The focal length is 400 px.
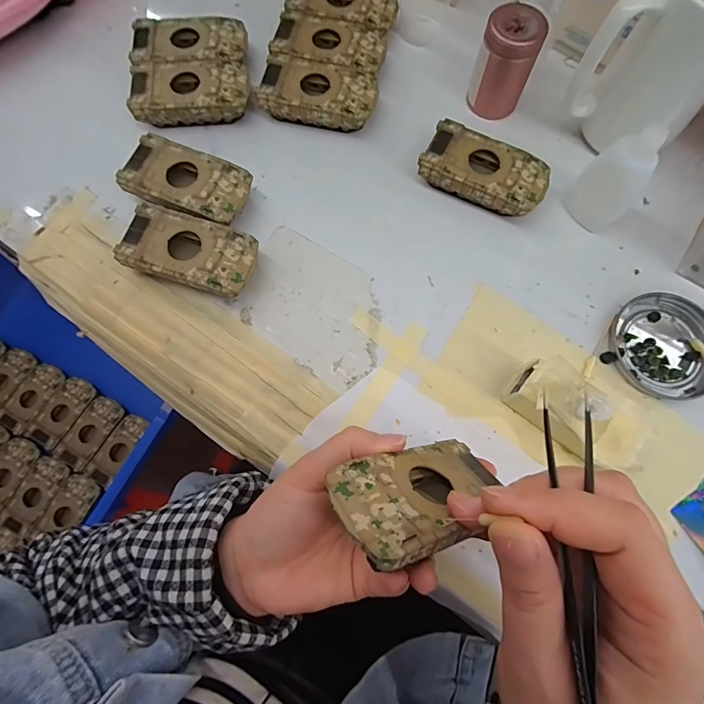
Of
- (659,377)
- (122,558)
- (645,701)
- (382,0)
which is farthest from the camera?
(382,0)

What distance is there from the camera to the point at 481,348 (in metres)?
0.297

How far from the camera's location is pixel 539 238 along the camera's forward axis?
1.052 feet

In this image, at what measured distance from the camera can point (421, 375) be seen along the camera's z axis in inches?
11.45

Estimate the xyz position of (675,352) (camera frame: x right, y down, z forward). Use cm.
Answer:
(24.0, 0.0, 29.4)

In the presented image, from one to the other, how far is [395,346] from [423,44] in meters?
0.303

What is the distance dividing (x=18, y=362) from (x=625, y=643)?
73.0 cm

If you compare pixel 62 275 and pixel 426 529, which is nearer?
pixel 426 529

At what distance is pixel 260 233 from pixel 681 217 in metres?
0.346

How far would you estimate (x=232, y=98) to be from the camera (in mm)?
338

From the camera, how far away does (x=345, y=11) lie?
1.190ft

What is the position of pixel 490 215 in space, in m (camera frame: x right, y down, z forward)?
(0.113, -0.111, 0.327)

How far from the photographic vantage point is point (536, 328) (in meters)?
0.301

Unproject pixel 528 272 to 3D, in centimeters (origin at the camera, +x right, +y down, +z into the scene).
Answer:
(13.9, -6.2, 31.4)

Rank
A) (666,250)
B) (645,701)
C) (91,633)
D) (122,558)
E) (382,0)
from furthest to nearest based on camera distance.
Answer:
(382,0) > (666,250) > (122,558) > (91,633) > (645,701)

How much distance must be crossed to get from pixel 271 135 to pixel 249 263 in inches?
5.50

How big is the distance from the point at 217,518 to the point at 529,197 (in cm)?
31.1

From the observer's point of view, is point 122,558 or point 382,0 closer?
point 122,558

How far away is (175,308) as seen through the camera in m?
0.298

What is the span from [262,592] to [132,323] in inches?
8.23

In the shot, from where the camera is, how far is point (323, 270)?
0.317 metres

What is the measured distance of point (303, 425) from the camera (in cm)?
27.7

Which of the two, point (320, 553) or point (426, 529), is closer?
point (426, 529)
